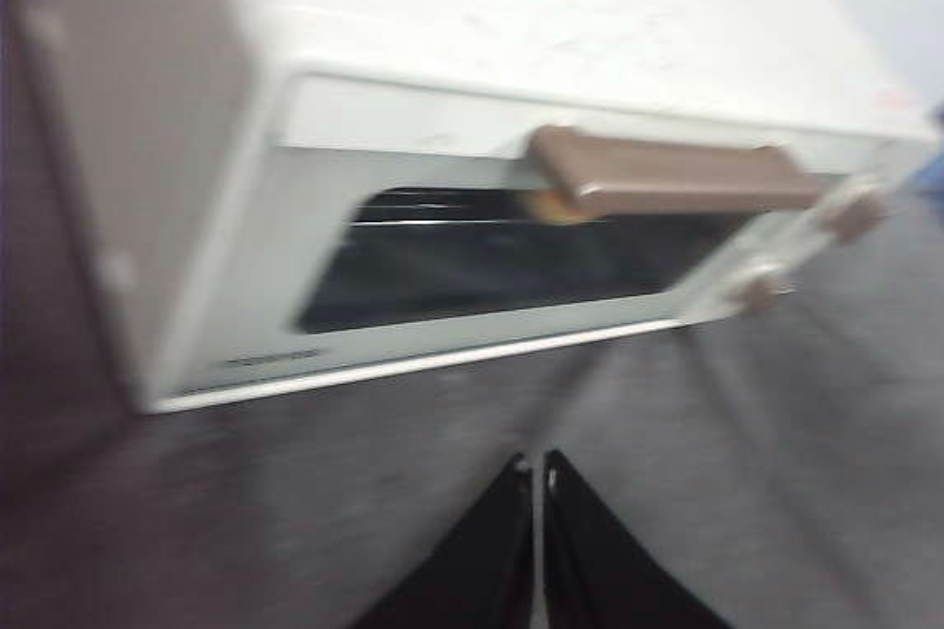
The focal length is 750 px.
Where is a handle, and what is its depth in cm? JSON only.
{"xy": [602, 175], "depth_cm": 21.8}
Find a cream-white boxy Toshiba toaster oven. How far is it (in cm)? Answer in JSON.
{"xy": [389, 137], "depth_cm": 19.7}
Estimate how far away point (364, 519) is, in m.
0.326
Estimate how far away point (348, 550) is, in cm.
31.4
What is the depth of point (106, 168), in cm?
27.8
